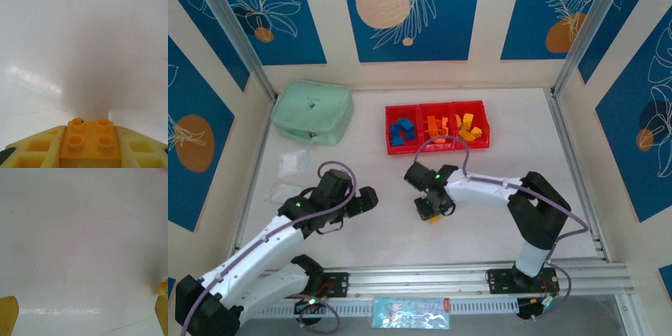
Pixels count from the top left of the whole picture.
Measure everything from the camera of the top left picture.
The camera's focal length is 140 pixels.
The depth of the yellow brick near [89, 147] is 0.07 metres.
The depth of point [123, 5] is 0.09 metres.
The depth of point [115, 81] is 0.10 metres.
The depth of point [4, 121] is 0.13 metres.
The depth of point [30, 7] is 0.09 metres.
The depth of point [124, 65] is 0.10 metres.
